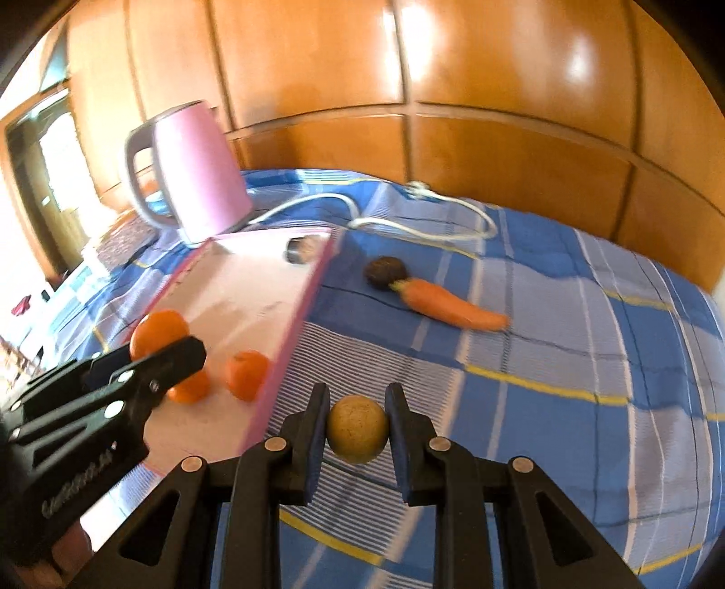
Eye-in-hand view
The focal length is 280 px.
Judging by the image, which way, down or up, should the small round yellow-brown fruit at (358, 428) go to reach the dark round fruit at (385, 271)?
up
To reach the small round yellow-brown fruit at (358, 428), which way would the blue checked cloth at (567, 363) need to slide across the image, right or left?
left
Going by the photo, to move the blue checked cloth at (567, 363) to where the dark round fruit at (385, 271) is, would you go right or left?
left
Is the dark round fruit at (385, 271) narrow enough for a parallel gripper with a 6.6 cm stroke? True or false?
True.
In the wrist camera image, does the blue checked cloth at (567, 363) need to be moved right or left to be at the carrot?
left
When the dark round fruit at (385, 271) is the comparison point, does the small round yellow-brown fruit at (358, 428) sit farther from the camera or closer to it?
closer
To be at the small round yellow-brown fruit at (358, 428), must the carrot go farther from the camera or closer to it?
closer
